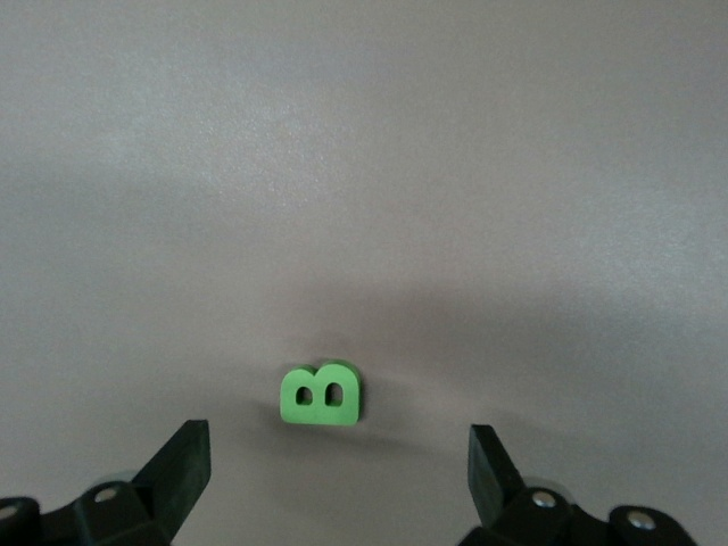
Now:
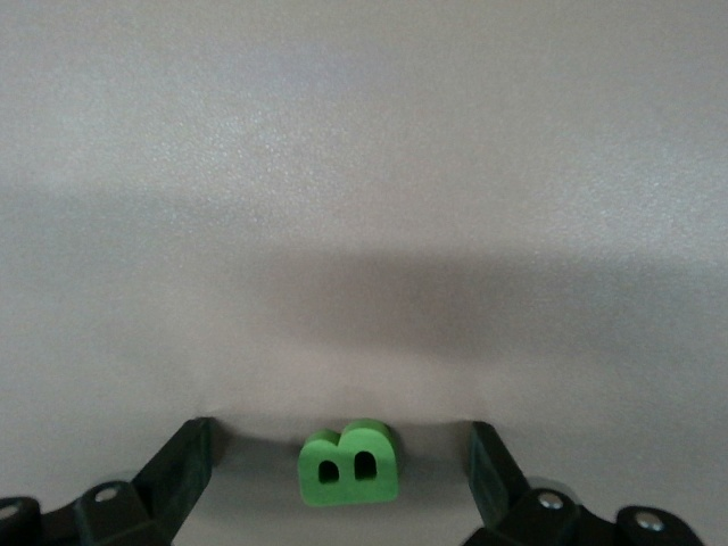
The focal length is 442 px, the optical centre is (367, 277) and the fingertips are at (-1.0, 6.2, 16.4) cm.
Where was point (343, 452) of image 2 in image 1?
[318, 381]
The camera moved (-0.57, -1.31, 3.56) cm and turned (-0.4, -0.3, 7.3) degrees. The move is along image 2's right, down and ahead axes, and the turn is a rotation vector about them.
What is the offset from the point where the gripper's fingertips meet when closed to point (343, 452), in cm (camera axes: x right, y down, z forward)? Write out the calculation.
Same point in image 1: (318, 381)
Lens distortion: small
With the camera's turn undone = (318, 381) rotated by (0.4, 0.3, -7.3) degrees = (334, 383)
Parallax in y = 383 - 452 = -69 px
Pixels from centre = 383 - 277 = 106 px
Depth = (focal length · move down - pixels from centre · move ahead) / parallax = (442 · (-1.31) - 106 · 3.56) / (-69) = (-579.02 - 377.36) / (-69) = -956.38 / (-69) = 13.9 cm
Right of the camera = (x - centre x) · depth / focal length = (343 - 367) · 13.9 / 442 = -0.8 cm
Down from the camera = (y - centre y) · depth / focal length = (452 - 277) · 13.9 / 442 = 5.5 cm
Offset = (right, down, depth) - fingertips = (-0.8, 5.5, 13.9) - (-1.0, 6.2, 16.4) = (0.2, -0.7, -2.5) cm
Is that point where the fingertips would close? yes
